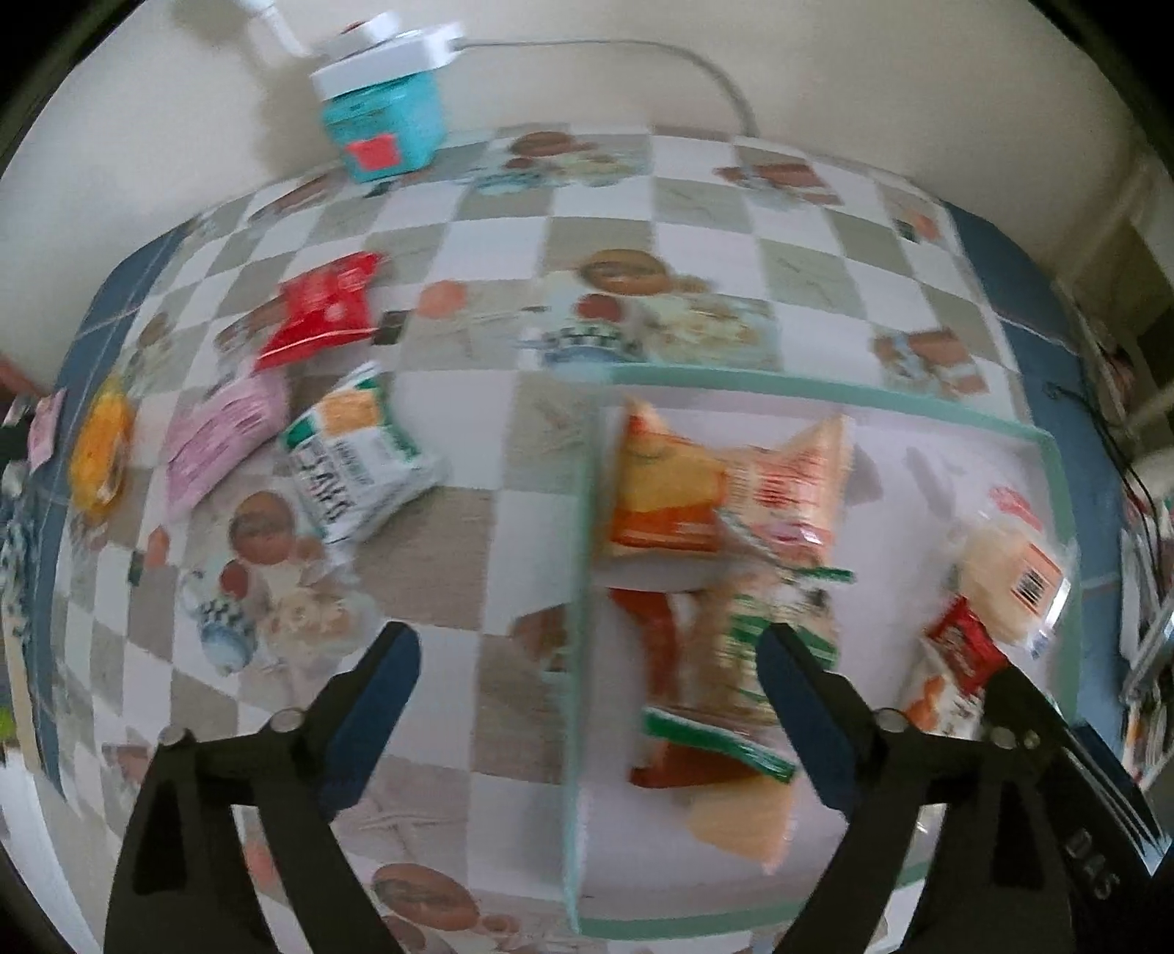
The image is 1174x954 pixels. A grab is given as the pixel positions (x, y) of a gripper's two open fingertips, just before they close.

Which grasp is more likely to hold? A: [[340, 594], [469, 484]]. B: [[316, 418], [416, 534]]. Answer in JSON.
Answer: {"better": "B", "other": "slips"}

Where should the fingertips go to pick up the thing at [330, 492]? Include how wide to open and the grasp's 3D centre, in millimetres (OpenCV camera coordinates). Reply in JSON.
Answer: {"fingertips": [[302, 514], [426, 418]], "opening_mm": 76, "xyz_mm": [-104, -17, 190]}

